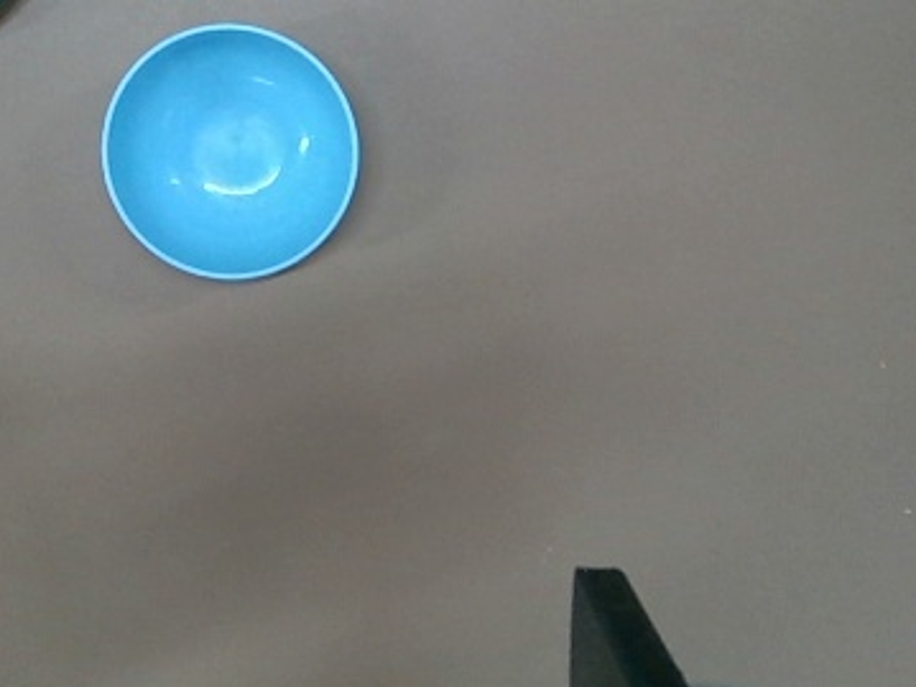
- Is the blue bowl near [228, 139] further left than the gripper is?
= yep
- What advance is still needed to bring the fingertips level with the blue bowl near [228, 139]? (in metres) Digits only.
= 0.404
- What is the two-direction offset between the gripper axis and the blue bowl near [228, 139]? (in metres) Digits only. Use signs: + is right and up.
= [-0.058, 0.070]
